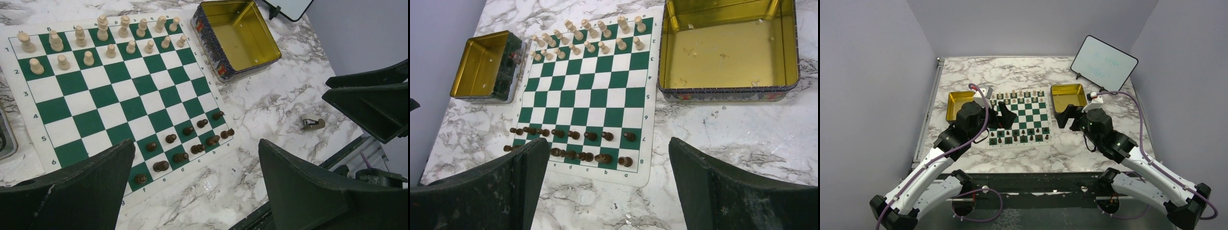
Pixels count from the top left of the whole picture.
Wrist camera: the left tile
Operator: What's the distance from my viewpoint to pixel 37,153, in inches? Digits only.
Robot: 11.5
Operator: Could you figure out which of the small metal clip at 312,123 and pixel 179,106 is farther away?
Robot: small metal clip at 312,123
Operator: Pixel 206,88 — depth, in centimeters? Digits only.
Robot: 44.8
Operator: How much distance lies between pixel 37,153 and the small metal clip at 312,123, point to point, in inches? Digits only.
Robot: 22.8
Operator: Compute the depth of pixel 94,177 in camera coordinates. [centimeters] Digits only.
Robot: 9.5
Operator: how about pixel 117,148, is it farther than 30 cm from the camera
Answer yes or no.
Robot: No
